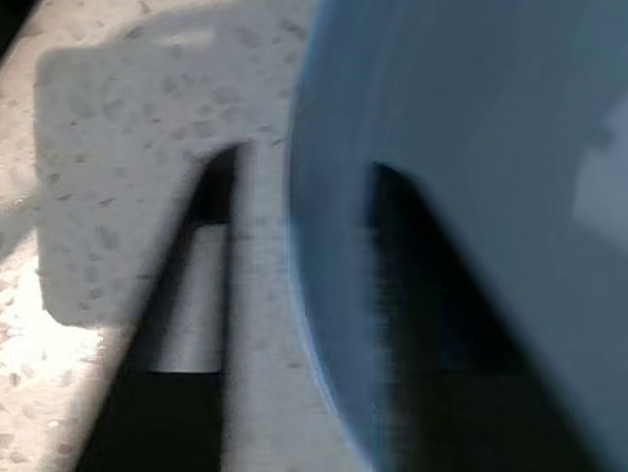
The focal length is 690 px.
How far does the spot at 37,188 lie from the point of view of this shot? About 12.3 cm.
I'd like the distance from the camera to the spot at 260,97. About 12.9 cm.
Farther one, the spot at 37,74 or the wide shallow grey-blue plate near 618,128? The wide shallow grey-blue plate near 618,128.
